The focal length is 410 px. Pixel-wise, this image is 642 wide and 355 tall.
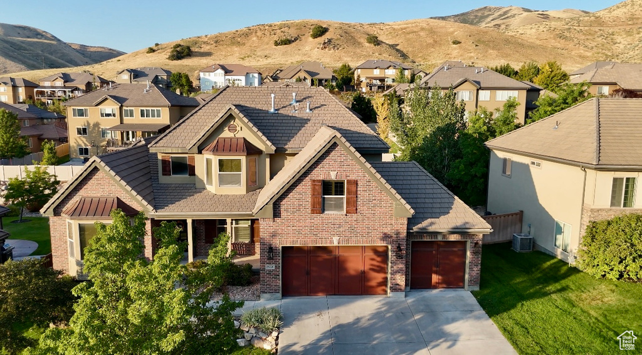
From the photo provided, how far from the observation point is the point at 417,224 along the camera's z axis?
1639cm

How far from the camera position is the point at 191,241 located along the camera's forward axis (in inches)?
695

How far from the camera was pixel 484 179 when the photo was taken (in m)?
28.5

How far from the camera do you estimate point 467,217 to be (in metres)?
16.8

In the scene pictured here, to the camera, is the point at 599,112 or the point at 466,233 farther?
the point at 599,112

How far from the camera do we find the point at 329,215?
15789mm

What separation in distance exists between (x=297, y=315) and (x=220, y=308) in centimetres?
575

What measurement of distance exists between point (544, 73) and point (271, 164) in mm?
64827

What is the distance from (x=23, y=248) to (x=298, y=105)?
17511mm

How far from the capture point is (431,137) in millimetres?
29375

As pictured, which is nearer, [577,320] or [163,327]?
[163,327]

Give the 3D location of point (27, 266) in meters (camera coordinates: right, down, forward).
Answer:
(-9.40, 2.86, 13.15)

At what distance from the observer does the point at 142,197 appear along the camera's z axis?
1741 centimetres

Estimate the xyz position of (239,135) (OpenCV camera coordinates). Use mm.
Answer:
(-3855, -2009, 19469)

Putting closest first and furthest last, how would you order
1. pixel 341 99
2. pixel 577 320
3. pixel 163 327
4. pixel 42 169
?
pixel 163 327 < pixel 577 320 < pixel 42 169 < pixel 341 99

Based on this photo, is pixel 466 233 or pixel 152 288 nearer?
pixel 152 288

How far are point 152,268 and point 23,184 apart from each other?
87.4 feet

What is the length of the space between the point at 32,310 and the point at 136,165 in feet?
28.3

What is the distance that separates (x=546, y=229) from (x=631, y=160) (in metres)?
5.01

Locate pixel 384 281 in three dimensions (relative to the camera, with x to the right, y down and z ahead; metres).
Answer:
(2.54, 4.20, 16.50)

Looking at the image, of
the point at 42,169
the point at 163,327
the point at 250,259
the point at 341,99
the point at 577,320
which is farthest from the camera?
the point at 341,99

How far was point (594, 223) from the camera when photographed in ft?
59.5

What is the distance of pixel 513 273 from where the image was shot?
18812 mm
